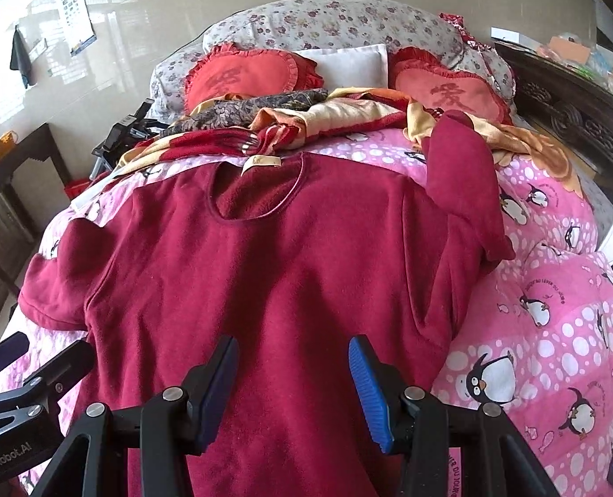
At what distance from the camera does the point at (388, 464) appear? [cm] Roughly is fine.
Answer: 13
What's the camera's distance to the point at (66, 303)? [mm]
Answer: 205
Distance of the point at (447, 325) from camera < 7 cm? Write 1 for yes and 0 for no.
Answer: 0
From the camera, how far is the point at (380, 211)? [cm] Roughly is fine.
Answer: 24
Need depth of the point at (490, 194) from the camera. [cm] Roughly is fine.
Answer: 17
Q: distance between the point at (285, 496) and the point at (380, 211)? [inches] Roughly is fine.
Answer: 9
